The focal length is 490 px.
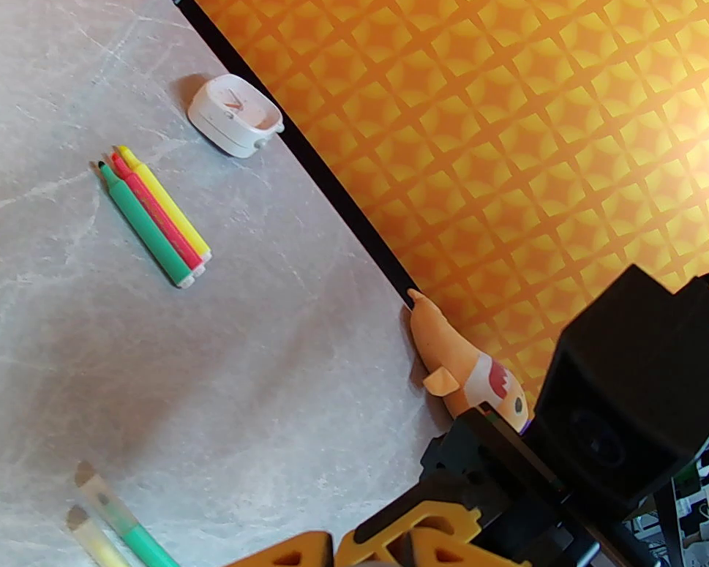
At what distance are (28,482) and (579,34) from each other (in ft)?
2.289

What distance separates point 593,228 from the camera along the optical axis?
619 millimetres

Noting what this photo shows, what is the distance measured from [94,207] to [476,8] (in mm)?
502

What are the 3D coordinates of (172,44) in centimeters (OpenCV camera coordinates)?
(-21.4, -28.4, 49.9)

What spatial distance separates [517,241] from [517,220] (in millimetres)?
30

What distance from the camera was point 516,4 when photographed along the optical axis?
0.519m

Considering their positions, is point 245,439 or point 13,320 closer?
point 13,320

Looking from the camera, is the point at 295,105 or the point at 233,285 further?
the point at 295,105

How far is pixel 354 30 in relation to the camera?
59.0 cm

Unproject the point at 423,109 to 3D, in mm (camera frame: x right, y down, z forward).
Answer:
(90, -229, 616)

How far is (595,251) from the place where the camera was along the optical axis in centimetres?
63.2

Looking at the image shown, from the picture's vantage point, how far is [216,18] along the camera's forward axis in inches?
24.62

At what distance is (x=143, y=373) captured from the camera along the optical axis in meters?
0.295

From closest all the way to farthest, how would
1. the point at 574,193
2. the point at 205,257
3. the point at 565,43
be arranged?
1. the point at 205,257
2. the point at 565,43
3. the point at 574,193

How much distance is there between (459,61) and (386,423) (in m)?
0.448

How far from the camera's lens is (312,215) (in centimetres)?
56.5

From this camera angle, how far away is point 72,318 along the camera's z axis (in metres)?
0.269

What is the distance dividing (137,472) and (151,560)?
5.5 cm

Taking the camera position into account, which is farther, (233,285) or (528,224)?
(528,224)

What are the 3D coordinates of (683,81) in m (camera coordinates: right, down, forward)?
(0.435, -0.273, 0.491)

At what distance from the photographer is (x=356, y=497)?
39.8 cm

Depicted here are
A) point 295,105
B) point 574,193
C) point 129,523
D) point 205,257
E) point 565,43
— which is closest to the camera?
point 129,523

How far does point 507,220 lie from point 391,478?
38.3 cm
